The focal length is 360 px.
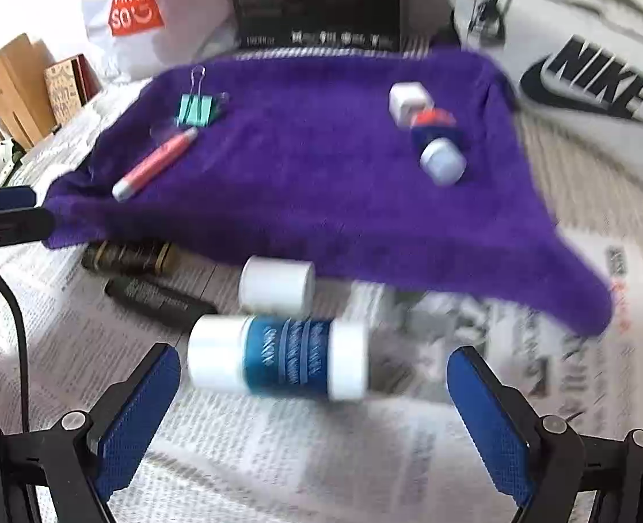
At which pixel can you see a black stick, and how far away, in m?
(158, 300), 0.182 m

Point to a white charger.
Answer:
(408, 99)

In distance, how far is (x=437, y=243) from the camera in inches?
6.20

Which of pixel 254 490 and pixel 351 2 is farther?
pixel 351 2

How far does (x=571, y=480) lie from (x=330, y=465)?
108mm

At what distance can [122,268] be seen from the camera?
0.20 metres

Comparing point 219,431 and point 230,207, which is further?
point 230,207

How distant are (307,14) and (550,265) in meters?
0.38

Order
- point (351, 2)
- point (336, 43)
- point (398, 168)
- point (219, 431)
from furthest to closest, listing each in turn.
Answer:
1. point (336, 43)
2. point (351, 2)
3. point (398, 168)
4. point (219, 431)

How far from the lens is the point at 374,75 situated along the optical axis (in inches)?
11.23

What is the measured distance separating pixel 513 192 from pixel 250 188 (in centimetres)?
16.9

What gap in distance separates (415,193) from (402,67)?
14.2 cm

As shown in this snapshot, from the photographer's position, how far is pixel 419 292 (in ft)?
0.60

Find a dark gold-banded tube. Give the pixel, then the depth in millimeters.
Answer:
(129, 257), 206 millimeters

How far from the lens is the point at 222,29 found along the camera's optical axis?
1.246 ft

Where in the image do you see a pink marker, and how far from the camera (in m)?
(155, 165), 0.253 m

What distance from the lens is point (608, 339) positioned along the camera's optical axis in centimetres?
14.4

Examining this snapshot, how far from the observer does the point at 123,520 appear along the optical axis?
4.55 inches

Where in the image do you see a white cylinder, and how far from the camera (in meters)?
(276, 285), 0.164 meters

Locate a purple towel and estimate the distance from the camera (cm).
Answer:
(337, 182), 22.9 cm

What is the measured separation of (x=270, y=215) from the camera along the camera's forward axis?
0.570ft

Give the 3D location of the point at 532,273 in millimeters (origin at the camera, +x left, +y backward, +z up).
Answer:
(-103, -152, -7)

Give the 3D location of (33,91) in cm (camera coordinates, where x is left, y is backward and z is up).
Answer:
(71.6, -58.3, 41.6)
